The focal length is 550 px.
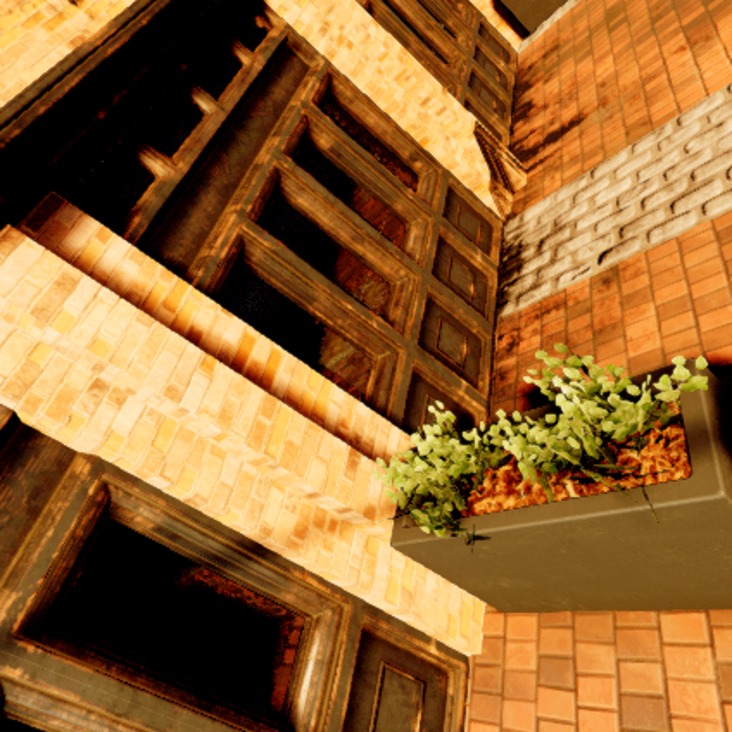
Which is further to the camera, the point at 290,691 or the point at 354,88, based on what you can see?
the point at 354,88

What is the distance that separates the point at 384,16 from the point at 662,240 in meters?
3.87

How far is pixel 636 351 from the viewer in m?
3.48

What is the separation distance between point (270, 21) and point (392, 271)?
235cm

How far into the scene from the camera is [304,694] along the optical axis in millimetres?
2666

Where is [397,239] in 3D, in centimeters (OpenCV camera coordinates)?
(24, -107, 455)

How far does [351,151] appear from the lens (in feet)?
14.2

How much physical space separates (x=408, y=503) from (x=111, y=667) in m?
1.46

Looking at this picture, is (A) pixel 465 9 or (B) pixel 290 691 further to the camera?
(A) pixel 465 9

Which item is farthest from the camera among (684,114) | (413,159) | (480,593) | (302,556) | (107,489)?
(413,159)

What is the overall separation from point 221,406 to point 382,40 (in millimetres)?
3887

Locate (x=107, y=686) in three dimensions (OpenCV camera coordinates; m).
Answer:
(-0.97, 1.18, 2.07)

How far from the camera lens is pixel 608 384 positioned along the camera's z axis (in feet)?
6.85

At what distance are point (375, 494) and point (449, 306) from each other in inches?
80.2

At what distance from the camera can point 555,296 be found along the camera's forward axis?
4.30 metres

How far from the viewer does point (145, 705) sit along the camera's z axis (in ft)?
7.01

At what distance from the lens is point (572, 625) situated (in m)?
2.93

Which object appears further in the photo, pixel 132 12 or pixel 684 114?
pixel 684 114

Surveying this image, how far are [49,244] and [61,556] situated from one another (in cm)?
132

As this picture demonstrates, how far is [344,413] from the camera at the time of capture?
3.13 m

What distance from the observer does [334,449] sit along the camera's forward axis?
9.14ft

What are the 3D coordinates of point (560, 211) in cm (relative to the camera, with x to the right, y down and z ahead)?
(161, -133, 479)

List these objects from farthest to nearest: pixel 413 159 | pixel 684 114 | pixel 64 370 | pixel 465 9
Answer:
pixel 465 9 > pixel 413 159 > pixel 684 114 > pixel 64 370
